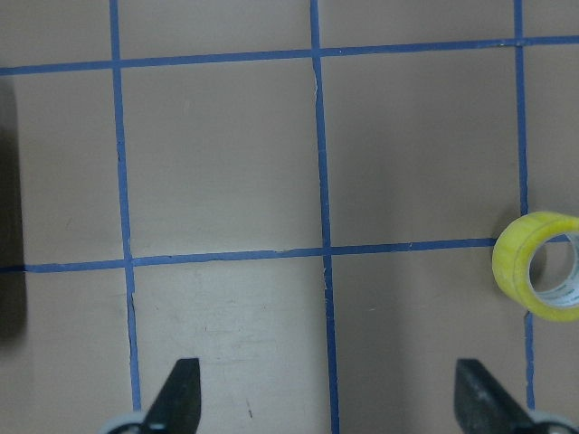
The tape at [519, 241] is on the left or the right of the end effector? Confirmed: right.
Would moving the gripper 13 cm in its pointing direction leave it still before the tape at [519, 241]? Yes.
